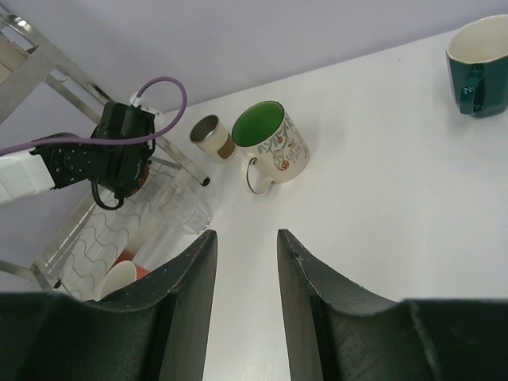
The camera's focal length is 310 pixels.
Q1. From the camera's view, which way should the green-inside mug near (x=267, y=123) not be slid if it is meant to get closer to the dark mug near (x=477, y=51) sideways: left or right?
(A) left
(B) right
A1. A

Q2. From the camera's view, would pushing the green-inside mug near (x=267, y=123) on its right side make it slide toward the dark mug near (x=477, y=51)?
(A) no
(B) yes
A2. A

Q3. If the image is covered over from the bottom upward, is the dark mug near (x=477, y=51) hidden before the green-inside mug near (x=267, y=123)?
(A) no
(B) yes
A3. A

